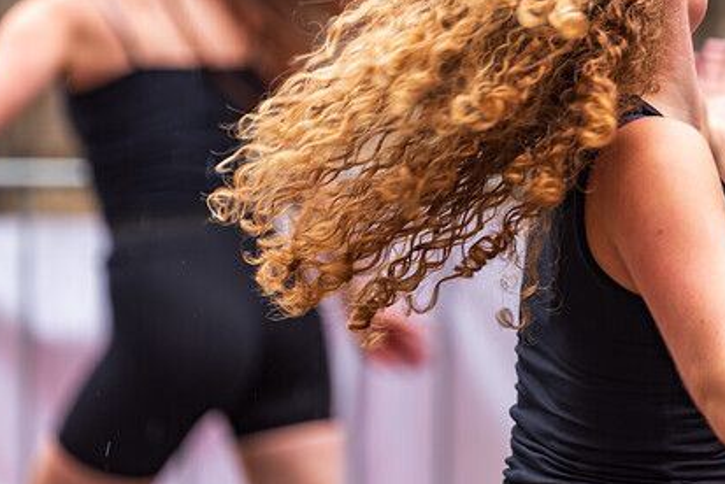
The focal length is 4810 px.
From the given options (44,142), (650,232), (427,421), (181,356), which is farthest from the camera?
(44,142)

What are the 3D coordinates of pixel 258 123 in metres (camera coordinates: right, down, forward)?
(-0.13, -0.14, 5.85)

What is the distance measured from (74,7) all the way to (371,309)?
11.3ft

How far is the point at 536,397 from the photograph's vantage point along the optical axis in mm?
5664

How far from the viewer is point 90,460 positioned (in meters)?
8.67

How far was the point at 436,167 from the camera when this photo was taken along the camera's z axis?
17.3 ft

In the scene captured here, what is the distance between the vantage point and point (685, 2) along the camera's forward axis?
18.1 feet

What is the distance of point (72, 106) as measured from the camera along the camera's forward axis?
919 centimetres

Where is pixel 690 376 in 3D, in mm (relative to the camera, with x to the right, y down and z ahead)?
(347, 142, 5087)

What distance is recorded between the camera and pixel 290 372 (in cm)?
907

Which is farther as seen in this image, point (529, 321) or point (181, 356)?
point (181, 356)

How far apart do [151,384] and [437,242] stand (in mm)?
3419

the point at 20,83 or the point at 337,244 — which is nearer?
the point at 337,244

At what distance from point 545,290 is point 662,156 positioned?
1.24 feet

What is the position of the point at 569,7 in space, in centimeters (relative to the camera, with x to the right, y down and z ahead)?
(22, -25, 508)

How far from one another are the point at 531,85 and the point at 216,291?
386 centimetres

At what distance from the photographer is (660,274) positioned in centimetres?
512

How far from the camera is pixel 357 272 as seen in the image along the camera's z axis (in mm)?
5517

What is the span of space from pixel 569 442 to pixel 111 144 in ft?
11.9

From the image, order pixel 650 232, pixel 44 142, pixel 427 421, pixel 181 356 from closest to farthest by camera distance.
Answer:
pixel 650 232, pixel 181 356, pixel 427 421, pixel 44 142

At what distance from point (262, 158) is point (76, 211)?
747 cm

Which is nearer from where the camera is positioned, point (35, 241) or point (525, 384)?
point (525, 384)

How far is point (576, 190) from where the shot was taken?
5407 mm
